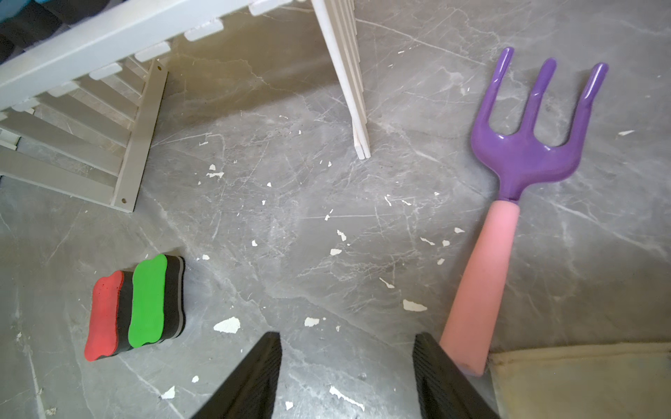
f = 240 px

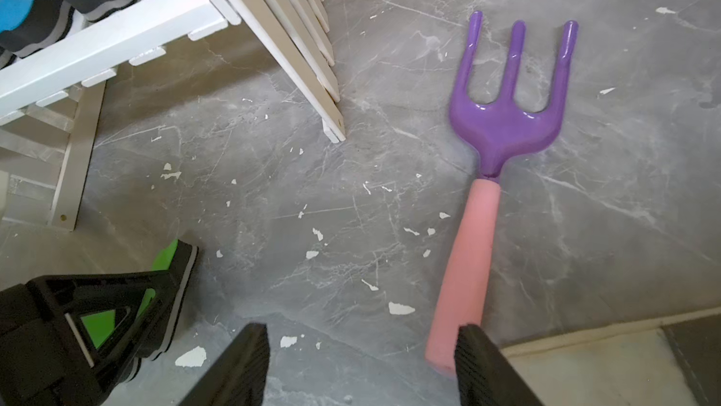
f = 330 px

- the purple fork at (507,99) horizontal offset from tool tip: Right 10.3 centimetres.
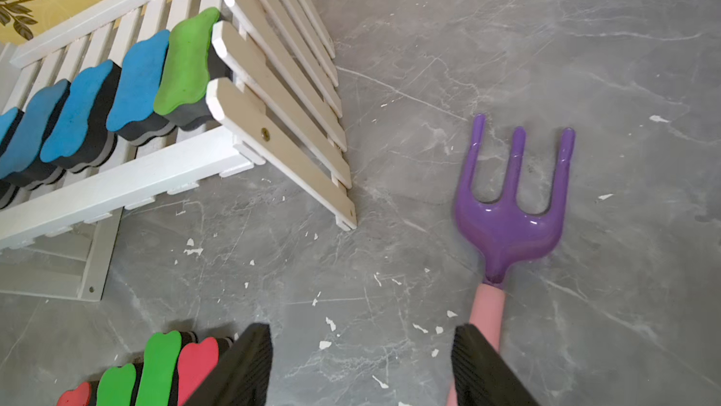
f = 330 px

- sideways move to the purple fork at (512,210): Right 11.1 centimetres.
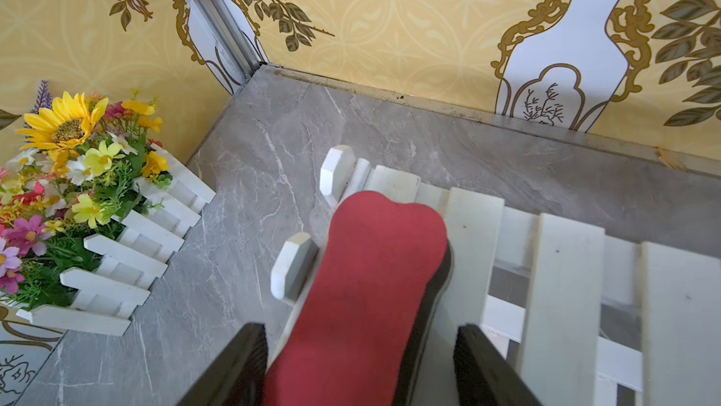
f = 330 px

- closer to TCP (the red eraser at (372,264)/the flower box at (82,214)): The red eraser.
